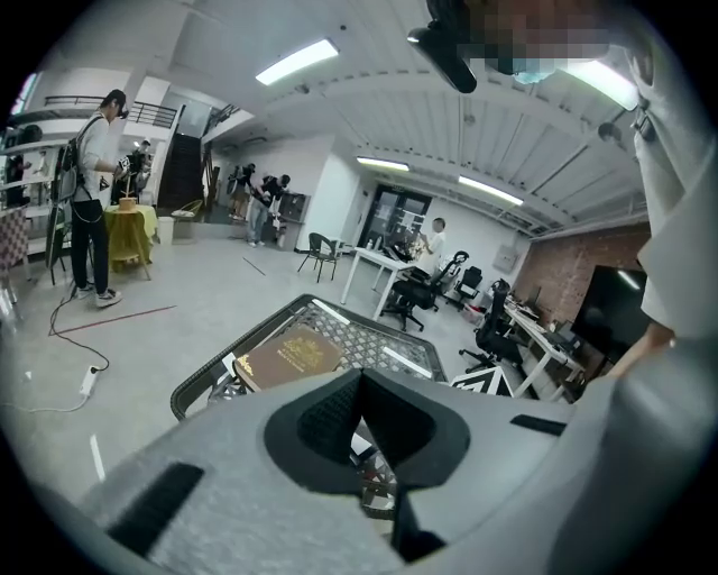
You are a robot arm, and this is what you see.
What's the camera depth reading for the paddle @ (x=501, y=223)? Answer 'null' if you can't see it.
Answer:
null
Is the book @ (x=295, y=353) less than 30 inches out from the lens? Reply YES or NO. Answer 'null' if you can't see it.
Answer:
YES
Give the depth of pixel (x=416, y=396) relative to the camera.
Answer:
2.7 inches
